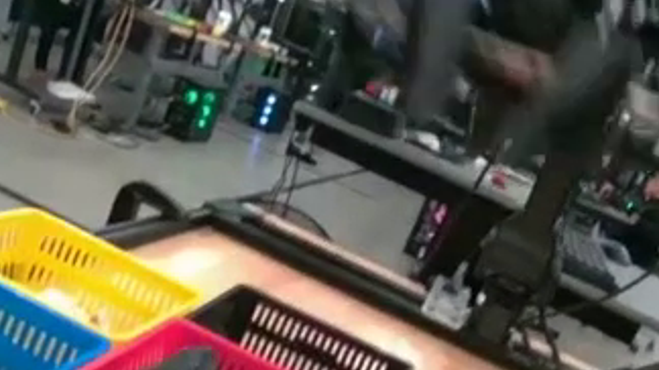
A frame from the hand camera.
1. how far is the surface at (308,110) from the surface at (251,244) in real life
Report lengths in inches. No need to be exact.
Roughly 20 inches.
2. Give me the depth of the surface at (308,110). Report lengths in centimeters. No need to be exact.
Depth: 126 centimeters.
